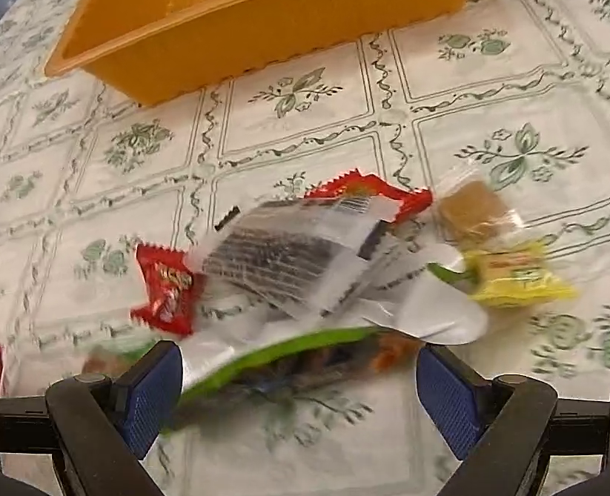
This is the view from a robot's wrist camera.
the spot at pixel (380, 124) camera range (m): 0.255
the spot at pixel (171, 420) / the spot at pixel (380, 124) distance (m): 0.160
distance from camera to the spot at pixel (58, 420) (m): 0.078
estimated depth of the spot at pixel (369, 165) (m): 0.243
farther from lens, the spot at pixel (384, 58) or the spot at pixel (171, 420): spot at pixel (384, 58)
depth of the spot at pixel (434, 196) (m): 0.218
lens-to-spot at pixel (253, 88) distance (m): 0.310
